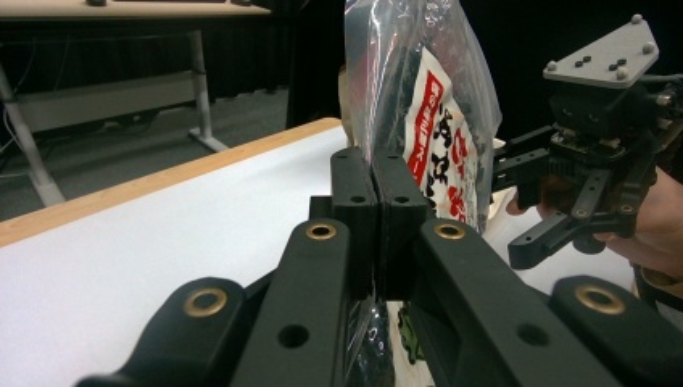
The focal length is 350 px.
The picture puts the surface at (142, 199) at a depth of 43.8 cm.
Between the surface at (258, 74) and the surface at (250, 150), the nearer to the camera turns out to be the surface at (250, 150).
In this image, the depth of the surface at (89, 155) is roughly 173.5 cm.
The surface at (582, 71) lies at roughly 21.9 cm from the camera.
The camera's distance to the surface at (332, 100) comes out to 157.5 cm.
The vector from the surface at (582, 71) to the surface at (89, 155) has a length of 207.5 cm.
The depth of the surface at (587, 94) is 22.0 cm.
